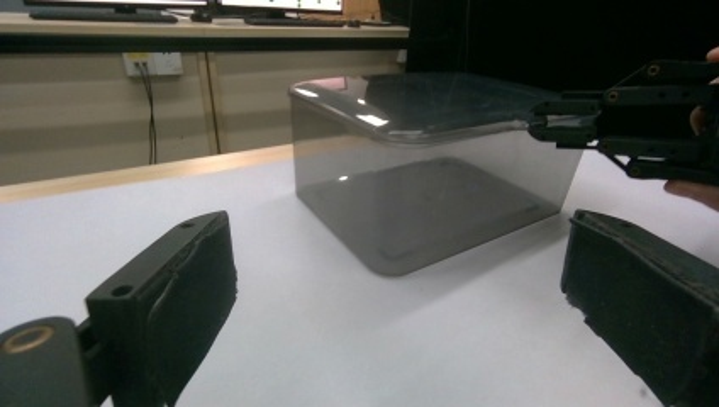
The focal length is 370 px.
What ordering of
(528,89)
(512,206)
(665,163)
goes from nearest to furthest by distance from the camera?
(665,163)
(512,206)
(528,89)

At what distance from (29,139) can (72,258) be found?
4.033 feet

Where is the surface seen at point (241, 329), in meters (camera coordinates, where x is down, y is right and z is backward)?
(0.074, -0.070, -0.216)

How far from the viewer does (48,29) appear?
819mm

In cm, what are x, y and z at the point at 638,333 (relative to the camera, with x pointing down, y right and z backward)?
(2.5, 5.5, -7.2)

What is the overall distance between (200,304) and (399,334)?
165mm

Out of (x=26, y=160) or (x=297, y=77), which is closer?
(x=26, y=160)

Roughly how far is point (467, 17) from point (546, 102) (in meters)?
1.319

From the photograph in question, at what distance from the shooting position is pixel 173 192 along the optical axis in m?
0.355

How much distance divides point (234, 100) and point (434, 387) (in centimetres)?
148.3

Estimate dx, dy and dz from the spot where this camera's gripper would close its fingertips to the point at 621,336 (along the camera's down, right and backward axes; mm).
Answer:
(20, 45, 38)

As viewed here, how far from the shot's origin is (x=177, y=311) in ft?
0.222

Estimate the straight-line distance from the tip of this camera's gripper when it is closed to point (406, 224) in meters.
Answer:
0.131

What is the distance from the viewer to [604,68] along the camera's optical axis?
1.144 meters

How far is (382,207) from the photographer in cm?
24.0

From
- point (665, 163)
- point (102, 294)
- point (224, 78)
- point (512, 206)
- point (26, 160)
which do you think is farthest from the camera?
point (224, 78)

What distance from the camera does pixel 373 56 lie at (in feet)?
5.679

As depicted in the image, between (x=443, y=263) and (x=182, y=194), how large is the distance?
9.86 inches

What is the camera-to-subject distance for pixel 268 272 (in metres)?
0.262

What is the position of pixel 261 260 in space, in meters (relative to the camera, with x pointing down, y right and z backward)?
(0.042, -0.073, -0.273)

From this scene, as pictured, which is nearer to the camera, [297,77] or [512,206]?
[512,206]

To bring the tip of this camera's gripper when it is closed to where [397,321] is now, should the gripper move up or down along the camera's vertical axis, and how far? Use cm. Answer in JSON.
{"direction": "down", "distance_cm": 6.5}

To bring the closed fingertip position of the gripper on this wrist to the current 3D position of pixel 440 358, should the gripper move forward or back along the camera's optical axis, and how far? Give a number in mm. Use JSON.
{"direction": "forward", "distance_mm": 92}

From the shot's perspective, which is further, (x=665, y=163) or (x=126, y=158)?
(x=126, y=158)

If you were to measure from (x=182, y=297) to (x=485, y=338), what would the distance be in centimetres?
19.7

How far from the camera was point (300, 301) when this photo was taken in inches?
9.40

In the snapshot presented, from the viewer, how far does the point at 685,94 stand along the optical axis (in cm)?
21.1
